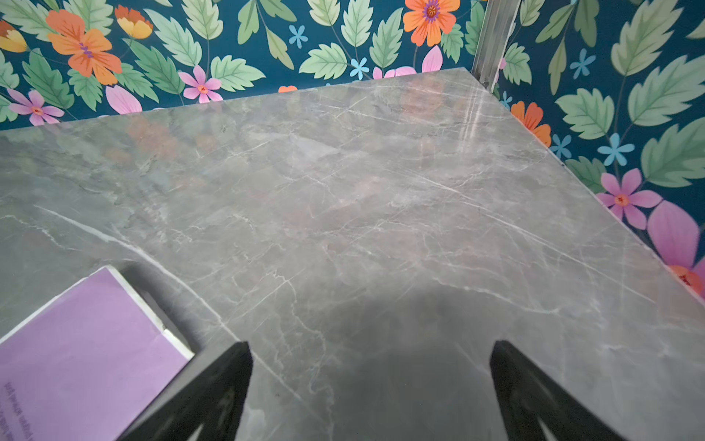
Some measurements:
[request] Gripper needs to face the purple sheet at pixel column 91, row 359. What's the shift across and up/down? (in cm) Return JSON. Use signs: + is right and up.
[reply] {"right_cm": -18.3, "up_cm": -6.7}
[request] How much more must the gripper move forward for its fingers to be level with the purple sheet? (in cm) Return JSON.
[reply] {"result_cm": 4.3}
